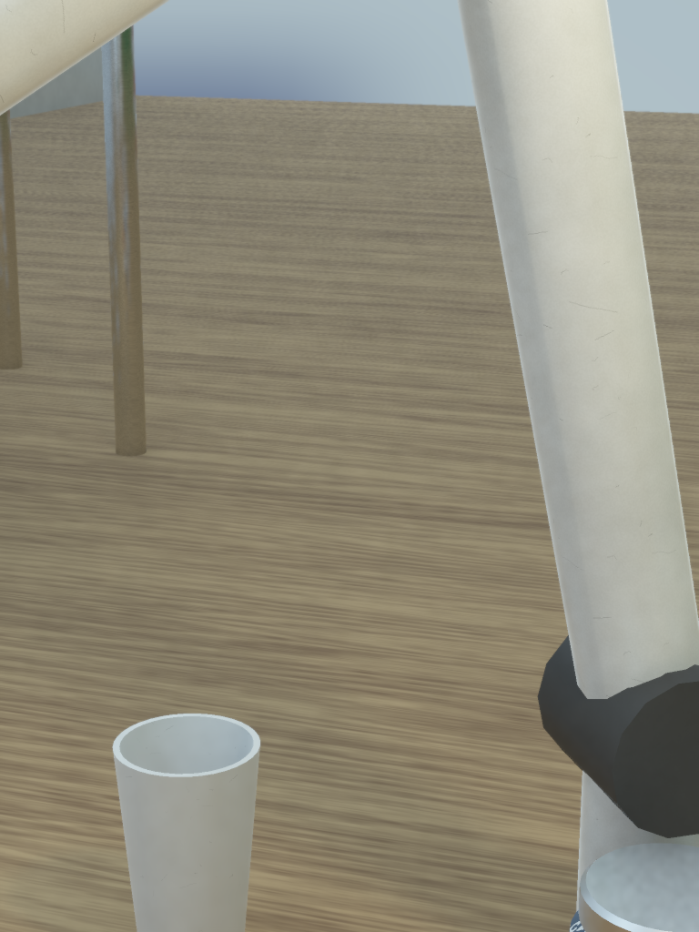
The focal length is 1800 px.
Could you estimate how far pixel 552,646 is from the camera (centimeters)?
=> 121 centimeters
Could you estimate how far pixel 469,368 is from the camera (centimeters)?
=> 198 centimeters
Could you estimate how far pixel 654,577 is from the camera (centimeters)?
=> 68 centimeters
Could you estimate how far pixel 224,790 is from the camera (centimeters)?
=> 78 centimeters
